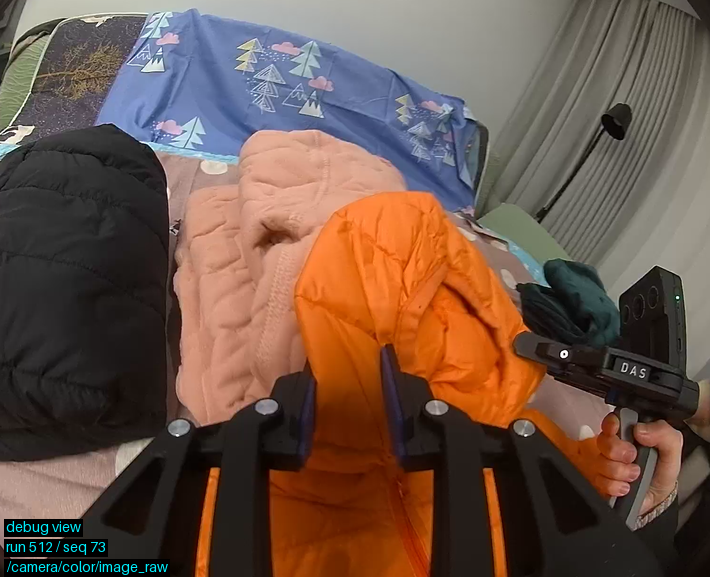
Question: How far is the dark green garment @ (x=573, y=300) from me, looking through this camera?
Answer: 0.415 m

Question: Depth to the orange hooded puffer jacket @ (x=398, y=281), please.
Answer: 0.128 m

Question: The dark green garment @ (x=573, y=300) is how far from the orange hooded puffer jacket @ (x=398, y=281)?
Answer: 0.471 m

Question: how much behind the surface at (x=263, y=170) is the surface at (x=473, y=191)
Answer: 0.982 m

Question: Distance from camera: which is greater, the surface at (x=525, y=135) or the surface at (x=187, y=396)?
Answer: the surface at (x=525, y=135)

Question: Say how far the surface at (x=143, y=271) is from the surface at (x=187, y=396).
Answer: 0.083 m

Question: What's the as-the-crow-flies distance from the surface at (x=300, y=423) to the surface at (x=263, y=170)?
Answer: 0.181 m

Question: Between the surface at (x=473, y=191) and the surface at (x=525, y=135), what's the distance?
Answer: 0.527 m

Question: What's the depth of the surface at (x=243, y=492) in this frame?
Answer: 0.048 m

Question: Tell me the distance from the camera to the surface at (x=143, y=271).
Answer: 0.150 m

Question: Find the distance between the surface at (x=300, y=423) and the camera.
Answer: 0.076 m

